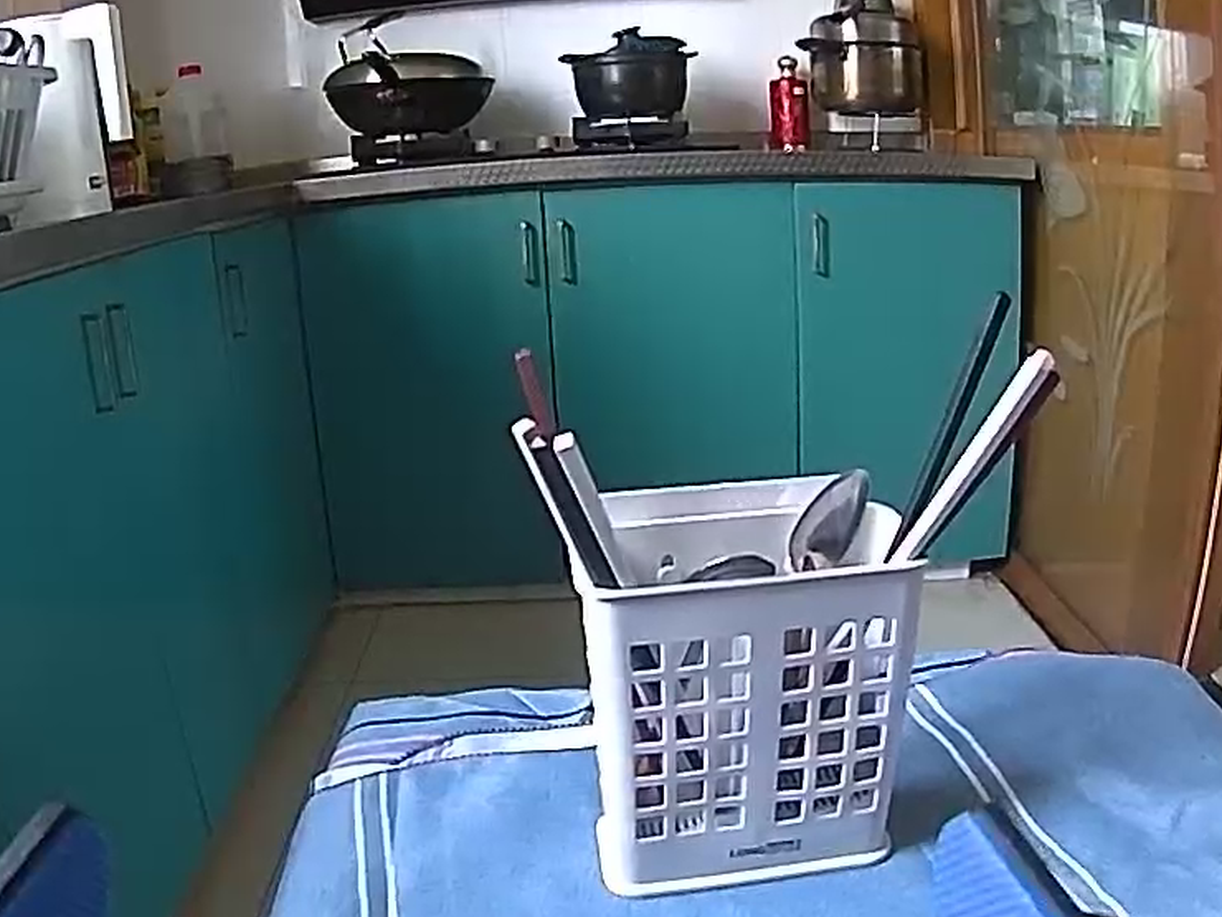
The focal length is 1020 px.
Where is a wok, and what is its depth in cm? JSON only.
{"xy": [413, 90], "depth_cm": 171.0}
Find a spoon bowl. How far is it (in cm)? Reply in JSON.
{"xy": [834, 519], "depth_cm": 45.2}
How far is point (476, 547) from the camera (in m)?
1.869
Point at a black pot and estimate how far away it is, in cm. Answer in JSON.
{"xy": [628, 73], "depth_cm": 175.8}
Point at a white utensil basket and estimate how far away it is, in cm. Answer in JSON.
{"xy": [752, 745], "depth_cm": 42.2}
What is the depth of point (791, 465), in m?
1.785
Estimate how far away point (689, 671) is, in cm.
40.8
